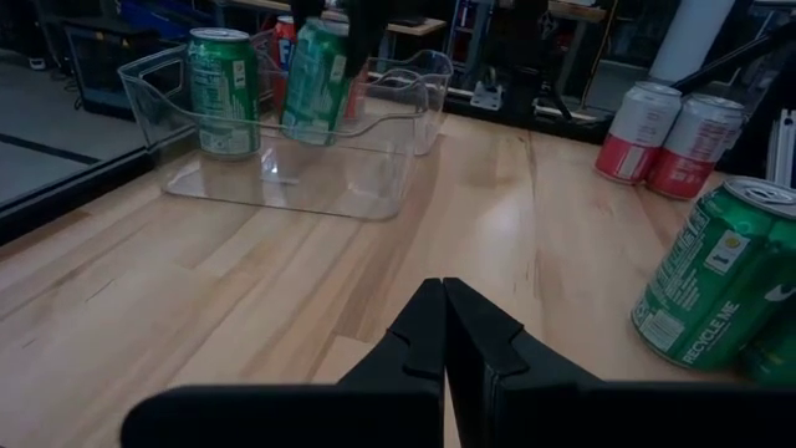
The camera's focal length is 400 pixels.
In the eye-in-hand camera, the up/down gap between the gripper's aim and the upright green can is 48 millimetres up.
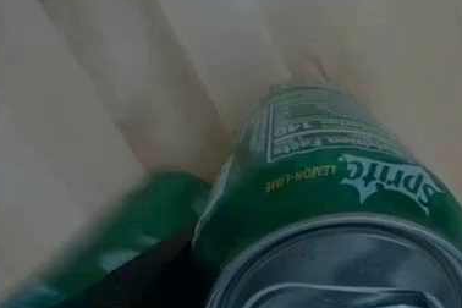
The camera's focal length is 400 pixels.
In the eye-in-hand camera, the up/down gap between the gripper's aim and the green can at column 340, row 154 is 31 millimetres up.
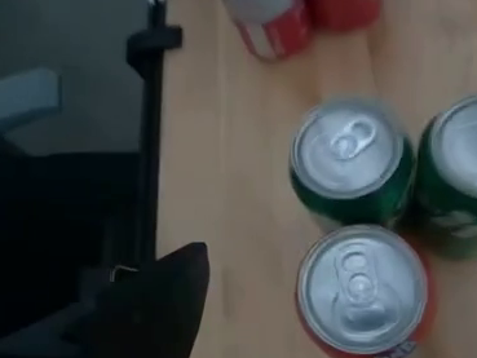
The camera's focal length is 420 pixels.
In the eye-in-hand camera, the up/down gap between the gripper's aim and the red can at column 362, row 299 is 55 millimetres down.
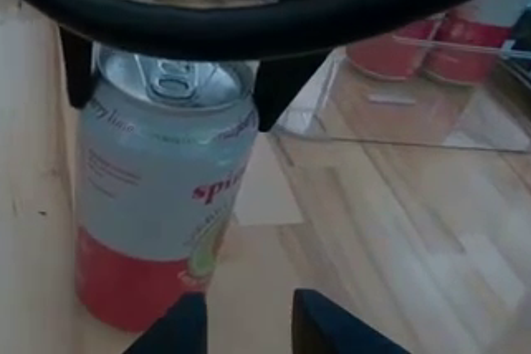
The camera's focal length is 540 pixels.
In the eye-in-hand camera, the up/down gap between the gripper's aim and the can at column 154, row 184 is 4 millimetres up.
